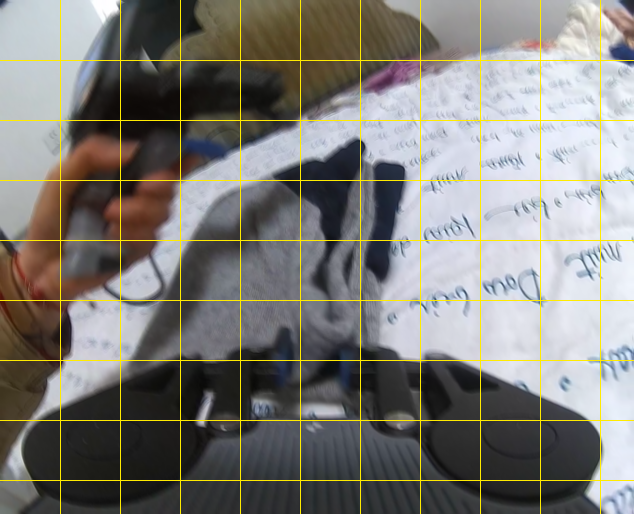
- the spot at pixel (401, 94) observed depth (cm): 52.0
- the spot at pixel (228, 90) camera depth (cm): 16.5
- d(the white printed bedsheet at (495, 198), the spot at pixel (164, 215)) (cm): 24.9
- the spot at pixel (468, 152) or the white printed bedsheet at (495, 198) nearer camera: white printed bedsheet at (495, 198)
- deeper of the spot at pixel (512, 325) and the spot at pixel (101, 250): spot at pixel (101, 250)
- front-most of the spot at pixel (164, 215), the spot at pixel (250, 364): spot at pixel (250, 364)
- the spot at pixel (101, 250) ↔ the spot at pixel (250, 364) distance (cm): 14.4
